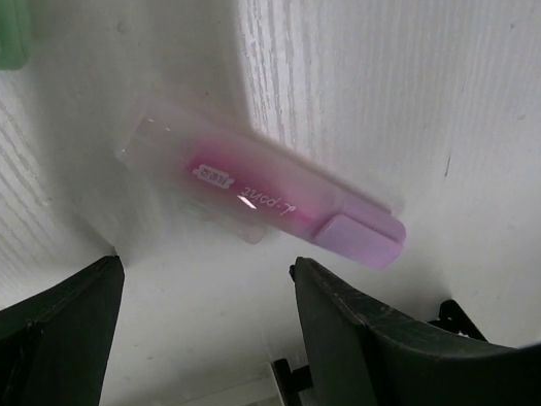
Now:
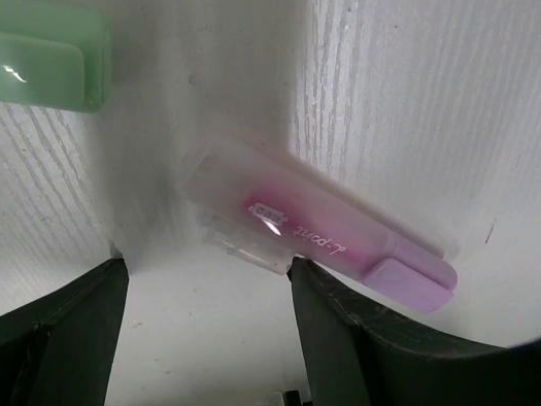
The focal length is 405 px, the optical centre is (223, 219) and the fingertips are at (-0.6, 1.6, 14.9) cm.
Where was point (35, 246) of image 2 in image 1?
out of view
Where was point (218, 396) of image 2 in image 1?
[207, 376]
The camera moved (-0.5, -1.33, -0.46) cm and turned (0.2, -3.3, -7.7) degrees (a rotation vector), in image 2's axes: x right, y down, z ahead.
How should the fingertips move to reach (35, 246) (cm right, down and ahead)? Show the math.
Same point in image 1: out of view, so can't triangulate
Depth by eye ≈ 13.9 cm
Right of the camera = (x − centre x) × depth ÷ focal length = (35 − 223) × 13.9 ÷ 405 = -6.5 cm
Down from the camera = (y − centre y) × depth ÷ focal length = (246 − 219) × 13.9 ÷ 405 = 0.9 cm
From the fingertips = (right, down, depth) − fingertips = (-6.5, 0.9, 13.9) − (-0.6, 1.6, 14.9) = (-5.9, -0.7, -1.0) cm
Is that point where the fingertips would close? no
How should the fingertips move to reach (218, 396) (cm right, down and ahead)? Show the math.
Same point in image 1: (207, 376)
Lens distortion: small
Corrected for the turn = (207, 376) rotated by (-0.2, 3.3, 7.7) degrees = (209, 375)
Disparity in y = 375 − 396 = -21 px
Pixels from centre = 375 − 219 = 156 px
Depth = (focal length × move down − pixels from centre × move ahead) ÷ disparity = (405 × (-1.33) − 156 × (-0.46)) ÷ (-21) = (-538.65 − (-71.76)) ÷ (-21) = -466.89 ÷ (-21) = 22.2 cm
Right of the camera = (x − centre x) × depth ÷ focal length = (218 − 223) × 22.2 ÷ 405 = -0.3 cm
Down from the camera = (y − centre y) × depth ÷ focal length = (396 − 219) × 22.2 ÷ 405 = 9.7 cm
From the fingertips = (right, down, depth) − fingertips = (-0.3, 9.7, 22.2) − (-0.6, 1.6, 14.9) = (0.3, 8.1, 7.3) cm
Is that point where the fingertips would close? no
